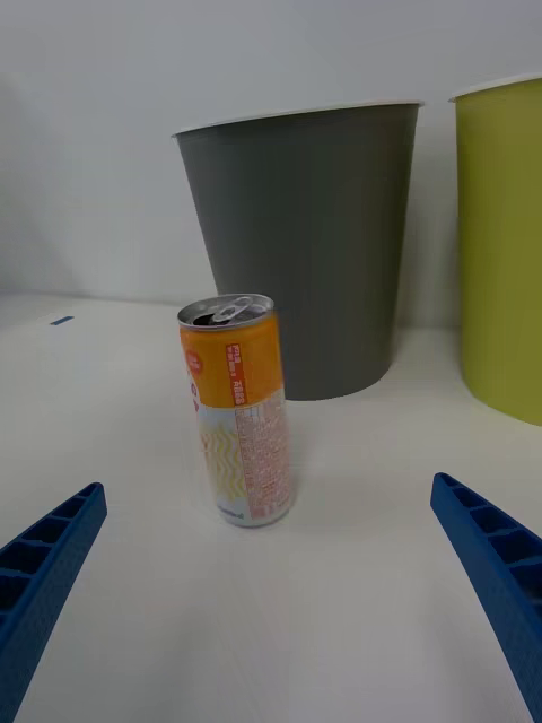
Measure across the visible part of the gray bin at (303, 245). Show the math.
Physical span ≈ 22.7 cm
Opposite edges: (296, 113), (329, 398)
Span in pixels = sqrt((329 - 296)^2 + (398 - 113)^2) = 287 px
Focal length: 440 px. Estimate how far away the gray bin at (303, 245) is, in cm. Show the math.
Depth = focal length * physical span / span in pixels = 440 * 22.7 / 287 = 34.8 cm
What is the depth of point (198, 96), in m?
0.514
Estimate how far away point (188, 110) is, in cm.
52.9
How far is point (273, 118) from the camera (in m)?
0.278
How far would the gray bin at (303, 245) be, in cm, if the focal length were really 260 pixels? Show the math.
Depth = focal length * physical span / span in pixels = 260 * 22.7 / 287 = 20.6 cm
